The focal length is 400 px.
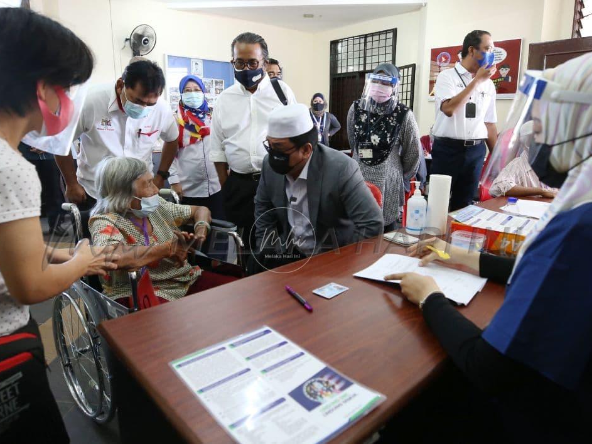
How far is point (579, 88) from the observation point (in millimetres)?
727

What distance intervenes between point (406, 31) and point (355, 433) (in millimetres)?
7204

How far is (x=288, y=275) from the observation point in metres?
1.30

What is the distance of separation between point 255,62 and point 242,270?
1307 mm

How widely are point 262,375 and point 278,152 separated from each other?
1.09 metres

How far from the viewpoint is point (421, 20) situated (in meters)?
6.37

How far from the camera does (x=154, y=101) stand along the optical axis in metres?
2.15

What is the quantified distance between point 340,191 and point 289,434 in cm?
124

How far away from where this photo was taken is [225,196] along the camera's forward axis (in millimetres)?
2550

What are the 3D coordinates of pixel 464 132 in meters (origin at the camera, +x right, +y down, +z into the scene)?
(1.27, -0.67, 3.03)

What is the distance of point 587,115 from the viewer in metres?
0.72

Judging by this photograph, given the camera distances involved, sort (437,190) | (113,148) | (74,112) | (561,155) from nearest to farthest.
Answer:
(561,155), (74,112), (437,190), (113,148)

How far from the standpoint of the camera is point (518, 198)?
7.64 ft

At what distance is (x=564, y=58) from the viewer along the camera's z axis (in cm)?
461

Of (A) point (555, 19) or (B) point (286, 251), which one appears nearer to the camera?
(B) point (286, 251)

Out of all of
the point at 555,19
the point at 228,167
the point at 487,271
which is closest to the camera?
the point at 487,271

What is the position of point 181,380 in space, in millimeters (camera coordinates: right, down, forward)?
(-230, 317, 780)

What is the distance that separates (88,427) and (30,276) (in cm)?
124

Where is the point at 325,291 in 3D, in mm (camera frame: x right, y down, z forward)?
(87, 207, 1180)

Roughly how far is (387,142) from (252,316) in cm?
203

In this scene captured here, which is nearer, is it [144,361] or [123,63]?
[144,361]

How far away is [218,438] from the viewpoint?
644 millimetres

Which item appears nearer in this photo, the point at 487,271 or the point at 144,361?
the point at 144,361
